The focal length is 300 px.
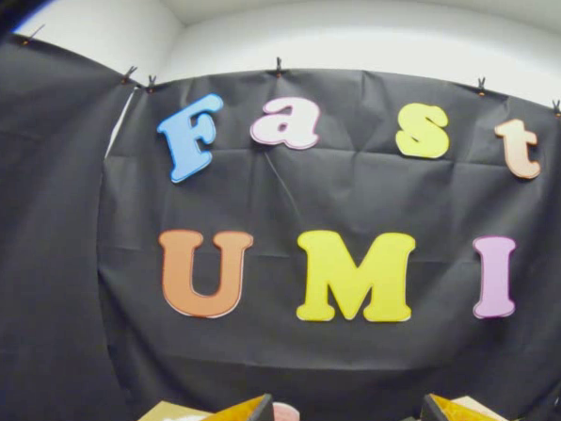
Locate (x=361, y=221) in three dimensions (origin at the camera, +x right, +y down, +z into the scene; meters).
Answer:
(0.252, 0.038, 0.923)

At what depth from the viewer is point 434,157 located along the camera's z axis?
953 millimetres

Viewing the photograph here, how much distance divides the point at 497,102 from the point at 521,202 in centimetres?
54.2

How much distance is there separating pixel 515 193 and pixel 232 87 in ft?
3.921

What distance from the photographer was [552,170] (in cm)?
81.6

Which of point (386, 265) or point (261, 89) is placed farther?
point (261, 89)

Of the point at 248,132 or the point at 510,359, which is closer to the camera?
the point at 510,359

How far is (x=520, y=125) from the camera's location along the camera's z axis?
0.897 m

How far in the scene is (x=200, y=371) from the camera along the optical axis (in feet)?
2.796

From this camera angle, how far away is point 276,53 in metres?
1.210

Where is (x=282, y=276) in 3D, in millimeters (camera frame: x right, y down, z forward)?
(4, 229, 916)

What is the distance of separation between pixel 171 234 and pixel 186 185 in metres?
0.206

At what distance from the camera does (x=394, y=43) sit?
1134mm

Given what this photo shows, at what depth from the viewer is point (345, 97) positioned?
3.544 feet

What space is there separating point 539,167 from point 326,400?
1.247m

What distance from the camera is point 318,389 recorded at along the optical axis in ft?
2.518

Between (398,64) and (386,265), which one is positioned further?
(398,64)

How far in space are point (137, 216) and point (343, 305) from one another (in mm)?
815

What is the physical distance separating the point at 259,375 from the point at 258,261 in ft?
1.357

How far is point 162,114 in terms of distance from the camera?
1184 mm

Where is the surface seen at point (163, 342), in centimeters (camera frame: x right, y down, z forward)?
(-43.6, 47.9, 90.2)
